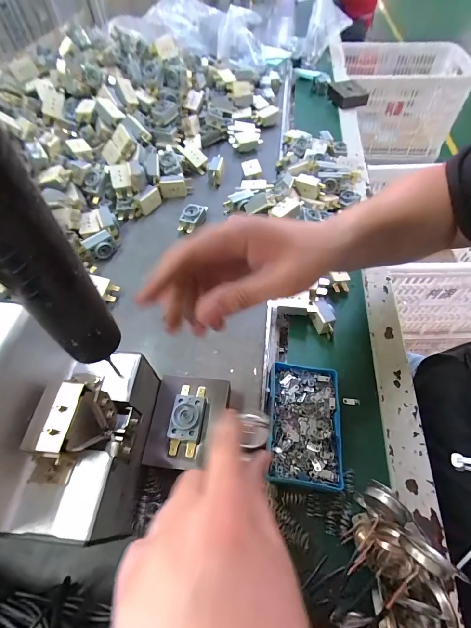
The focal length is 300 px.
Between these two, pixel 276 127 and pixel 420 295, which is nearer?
pixel 276 127

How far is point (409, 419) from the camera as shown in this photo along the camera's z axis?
0.320 meters

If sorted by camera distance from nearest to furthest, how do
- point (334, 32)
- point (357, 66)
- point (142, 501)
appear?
1. point (142, 501)
2. point (334, 32)
3. point (357, 66)

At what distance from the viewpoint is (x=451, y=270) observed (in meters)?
0.621

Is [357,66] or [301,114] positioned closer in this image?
[301,114]

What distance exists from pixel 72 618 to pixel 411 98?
1.701 meters

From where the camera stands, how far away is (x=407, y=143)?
1351mm

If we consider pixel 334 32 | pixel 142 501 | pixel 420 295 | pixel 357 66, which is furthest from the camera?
pixel 357 66

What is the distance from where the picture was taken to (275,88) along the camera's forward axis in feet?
2.141

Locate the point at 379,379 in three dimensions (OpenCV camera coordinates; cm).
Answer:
(16.3, 7.4, 34.2)

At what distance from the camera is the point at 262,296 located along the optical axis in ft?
0.638

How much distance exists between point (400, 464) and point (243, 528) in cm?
22.3

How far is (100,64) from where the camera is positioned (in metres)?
0.495

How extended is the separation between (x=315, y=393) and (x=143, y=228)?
0.334m

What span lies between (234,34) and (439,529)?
0.870 meters

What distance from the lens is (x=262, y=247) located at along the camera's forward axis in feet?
0.627

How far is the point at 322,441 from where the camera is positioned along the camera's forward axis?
0.294 m

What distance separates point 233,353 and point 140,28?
31.96 inches

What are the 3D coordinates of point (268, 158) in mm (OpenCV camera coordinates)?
(58, -280, 544)

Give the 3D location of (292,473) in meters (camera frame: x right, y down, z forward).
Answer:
(0.052, 0.147, 0.280)

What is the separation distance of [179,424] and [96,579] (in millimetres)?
127

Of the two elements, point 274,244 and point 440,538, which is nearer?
point 274,244

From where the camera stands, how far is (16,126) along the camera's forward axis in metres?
0.432
